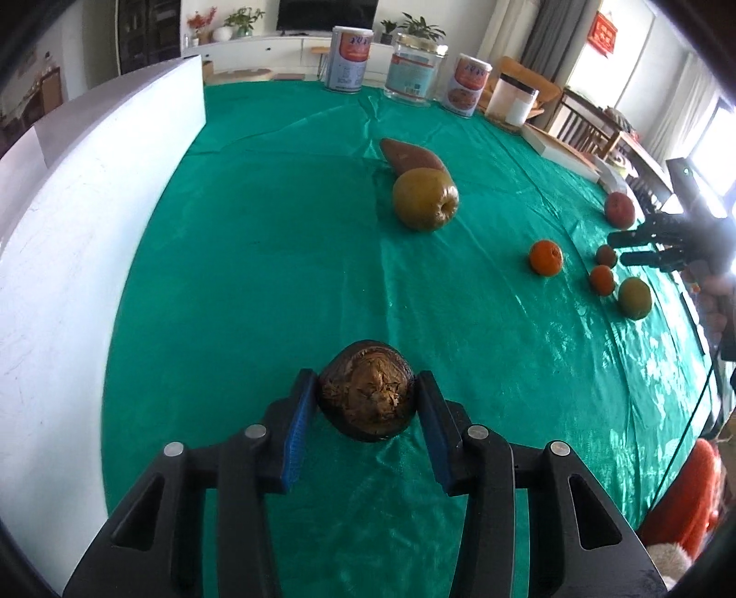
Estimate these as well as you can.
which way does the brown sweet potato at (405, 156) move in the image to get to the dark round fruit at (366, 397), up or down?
down
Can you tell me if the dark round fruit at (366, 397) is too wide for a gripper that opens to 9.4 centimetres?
no
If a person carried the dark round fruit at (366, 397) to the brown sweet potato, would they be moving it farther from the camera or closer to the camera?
farther
